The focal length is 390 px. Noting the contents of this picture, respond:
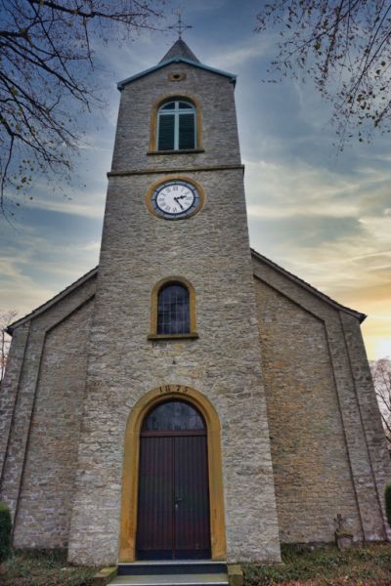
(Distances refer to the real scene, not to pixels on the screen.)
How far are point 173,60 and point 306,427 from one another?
15544mm

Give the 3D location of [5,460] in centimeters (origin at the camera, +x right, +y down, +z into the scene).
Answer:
(-553, 487, 1138)

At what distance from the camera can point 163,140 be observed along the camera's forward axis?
14812 mm

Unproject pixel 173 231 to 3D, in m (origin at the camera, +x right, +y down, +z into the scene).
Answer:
(-0.71, -1.96, 12.59)

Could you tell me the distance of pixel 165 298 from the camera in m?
11.7

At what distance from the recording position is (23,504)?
1102 cm

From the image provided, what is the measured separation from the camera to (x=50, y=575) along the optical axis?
7.80m

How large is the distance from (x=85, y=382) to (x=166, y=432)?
115 inches

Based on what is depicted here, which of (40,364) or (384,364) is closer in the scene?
(40,364)

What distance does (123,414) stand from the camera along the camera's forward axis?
988 cm

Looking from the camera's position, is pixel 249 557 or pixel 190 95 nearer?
pixel 249 557

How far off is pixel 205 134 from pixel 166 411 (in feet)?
33.1

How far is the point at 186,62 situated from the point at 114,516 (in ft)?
55.7

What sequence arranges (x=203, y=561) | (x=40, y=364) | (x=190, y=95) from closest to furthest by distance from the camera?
(x=203, y=561) < (x=40, y=364) < (x=190, y=95)

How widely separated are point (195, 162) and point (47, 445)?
10453 mm

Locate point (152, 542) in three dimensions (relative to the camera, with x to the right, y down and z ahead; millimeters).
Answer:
(-993, 5702, 8938)

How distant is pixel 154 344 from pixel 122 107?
10.4 m

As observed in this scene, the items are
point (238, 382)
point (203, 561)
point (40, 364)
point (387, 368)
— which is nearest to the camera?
point (203, 561)

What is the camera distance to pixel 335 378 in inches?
477

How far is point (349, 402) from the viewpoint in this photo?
11766 mm

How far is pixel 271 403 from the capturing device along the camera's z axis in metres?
12.1

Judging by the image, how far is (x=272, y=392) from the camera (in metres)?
12.2

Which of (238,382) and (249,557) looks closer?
(249,557)
